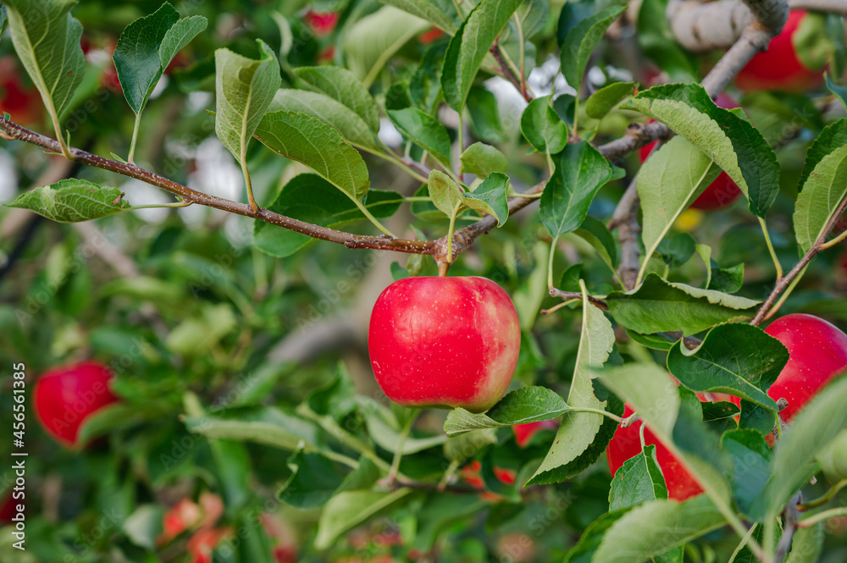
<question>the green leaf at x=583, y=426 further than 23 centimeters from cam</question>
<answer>yes</answer>
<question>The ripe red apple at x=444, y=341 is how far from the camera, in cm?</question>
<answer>38.1</answer>
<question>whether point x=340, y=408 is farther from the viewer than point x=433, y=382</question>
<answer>yes</answer>
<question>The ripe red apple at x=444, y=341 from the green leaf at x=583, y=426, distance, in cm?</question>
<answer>7.9</answer>
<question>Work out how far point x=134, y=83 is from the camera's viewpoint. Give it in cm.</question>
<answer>39.8</answer>
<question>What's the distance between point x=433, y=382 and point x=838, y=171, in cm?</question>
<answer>22.4</answer>
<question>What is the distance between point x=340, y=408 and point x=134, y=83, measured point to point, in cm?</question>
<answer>27.3</answer>
